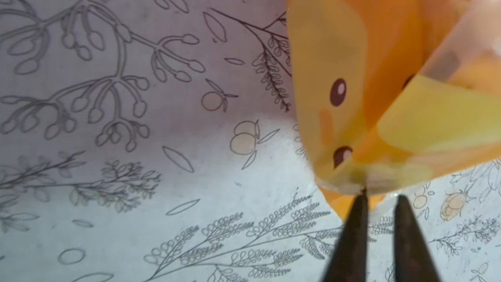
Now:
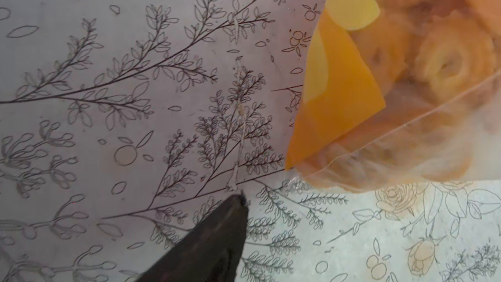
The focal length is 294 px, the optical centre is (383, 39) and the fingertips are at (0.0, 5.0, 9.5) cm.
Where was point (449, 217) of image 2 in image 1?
[485, 184]
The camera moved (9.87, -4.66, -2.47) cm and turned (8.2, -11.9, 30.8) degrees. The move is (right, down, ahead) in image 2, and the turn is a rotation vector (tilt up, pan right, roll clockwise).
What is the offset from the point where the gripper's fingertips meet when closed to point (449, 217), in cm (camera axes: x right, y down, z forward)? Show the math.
Match in image 1: (485, 184)
Lens distortion: small
With the camera's turn undone = (485, 184) rotated by (-8.2, 11.9, -30.8) degrees = (658, 153)
Parallax in x = 658 - 449 = 209 px
Pixels from centre = 658 - 383 = 275 px
Depth = (focal length · move right - pixels from centre · move ahead) / parallax = (294 · 9.87 - 275 · (-2.47)) / 209 = (2901.78 - (-679.25)) / 209 = 3581.03 / 209 = 17.1 cm
Right of the camera ≈ 3.8 cm
Down from the camera ≈ 9.7 cm
Offset = (right, down, depth) - fingertips = (3.8, 9.7, 17.1) - (0.0, 5.0, 9.5) = (3.8, 4.7, 7.6) cm
Between the fingers? no
